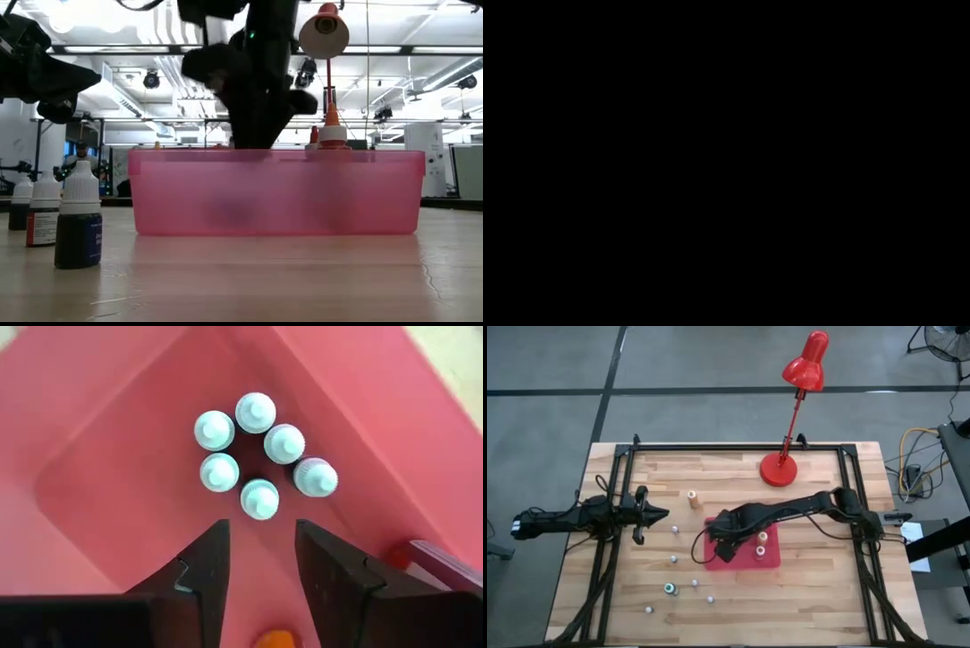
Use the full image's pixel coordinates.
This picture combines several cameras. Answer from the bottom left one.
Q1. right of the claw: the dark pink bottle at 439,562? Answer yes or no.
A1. yes

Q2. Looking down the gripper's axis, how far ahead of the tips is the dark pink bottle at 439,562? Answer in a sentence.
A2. The remaining forward travel before the fingers are even with the dark pink bottle at 439,562 is 24 millimeters.

